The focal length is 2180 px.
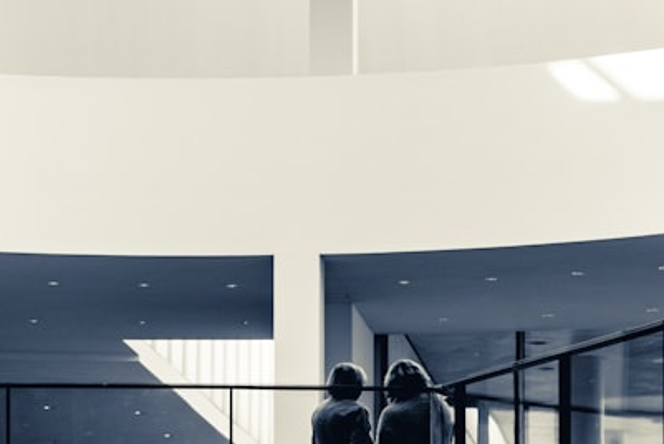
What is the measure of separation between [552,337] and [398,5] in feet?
19.0

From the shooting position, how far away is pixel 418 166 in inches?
1029

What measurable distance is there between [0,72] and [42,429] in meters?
6.06

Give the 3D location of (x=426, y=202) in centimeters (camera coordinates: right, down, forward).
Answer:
(113, -23, 2614)

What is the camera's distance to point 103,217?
1037 inches

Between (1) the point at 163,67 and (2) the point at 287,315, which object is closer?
(2) the point at 287,315

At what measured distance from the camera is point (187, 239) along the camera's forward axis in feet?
86.8

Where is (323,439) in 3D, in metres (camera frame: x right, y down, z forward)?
(-0.06, 1.54, 15.37)

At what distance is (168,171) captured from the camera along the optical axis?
86.7 ft

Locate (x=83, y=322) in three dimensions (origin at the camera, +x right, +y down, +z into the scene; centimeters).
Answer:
(-364, 147, 3203)

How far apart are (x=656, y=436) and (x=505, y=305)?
287 cm

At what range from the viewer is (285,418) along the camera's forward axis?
24840 millimetres

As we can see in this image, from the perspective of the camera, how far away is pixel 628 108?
2555 cm

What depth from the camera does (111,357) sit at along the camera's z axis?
1363 inches

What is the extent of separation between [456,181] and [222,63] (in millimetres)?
6762

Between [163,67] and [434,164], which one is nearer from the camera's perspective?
[434,164]

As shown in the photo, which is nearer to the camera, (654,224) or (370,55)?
(654,224)

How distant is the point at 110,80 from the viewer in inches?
1034

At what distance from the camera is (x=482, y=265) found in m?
27.4

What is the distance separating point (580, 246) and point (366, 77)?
327cm

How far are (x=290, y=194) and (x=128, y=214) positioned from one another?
1.97m
